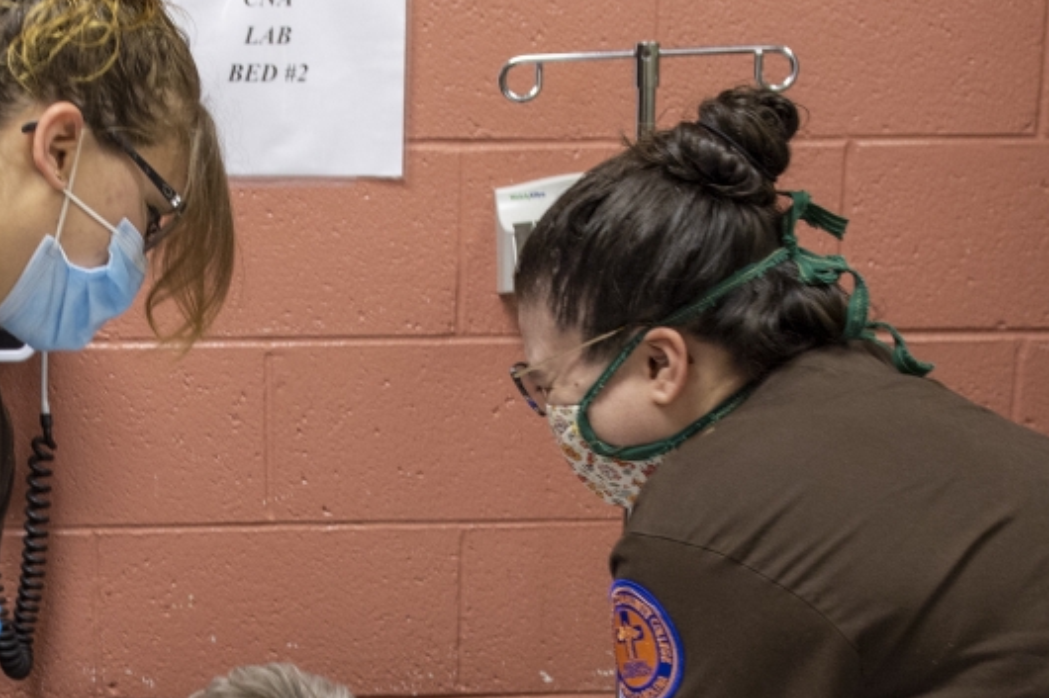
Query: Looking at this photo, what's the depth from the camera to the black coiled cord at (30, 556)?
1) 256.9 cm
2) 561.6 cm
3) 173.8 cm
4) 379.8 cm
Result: 1)
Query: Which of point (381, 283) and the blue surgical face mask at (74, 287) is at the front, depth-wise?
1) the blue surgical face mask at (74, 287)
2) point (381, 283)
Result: 1)
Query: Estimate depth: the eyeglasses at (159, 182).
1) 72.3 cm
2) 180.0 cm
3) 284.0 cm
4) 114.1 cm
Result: 2)
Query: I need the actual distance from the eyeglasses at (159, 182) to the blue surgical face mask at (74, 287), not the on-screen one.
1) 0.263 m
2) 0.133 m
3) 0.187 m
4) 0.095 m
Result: 4)
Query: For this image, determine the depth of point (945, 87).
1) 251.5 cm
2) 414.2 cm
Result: 1)
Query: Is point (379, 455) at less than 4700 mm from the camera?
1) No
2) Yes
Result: 2)
